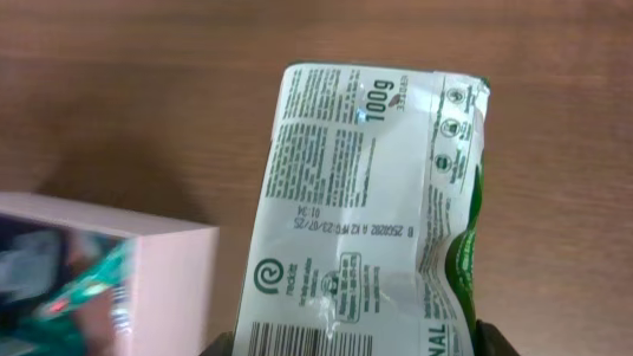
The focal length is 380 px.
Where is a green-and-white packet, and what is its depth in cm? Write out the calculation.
Position in the image: (352, 347)
Endpoints: (253, 238), (471, 251)
Span in pixels = √((471 − 253)² + (251 − 238)²) = 218 px
True span ≈ 4.6 cm
Depth = focal length × true span ÷ span in pixels = 380 × 4.6 ÷ 218 = 8.0 cm
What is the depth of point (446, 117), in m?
0.084
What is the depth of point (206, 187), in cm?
31.1
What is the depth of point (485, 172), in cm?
26.4
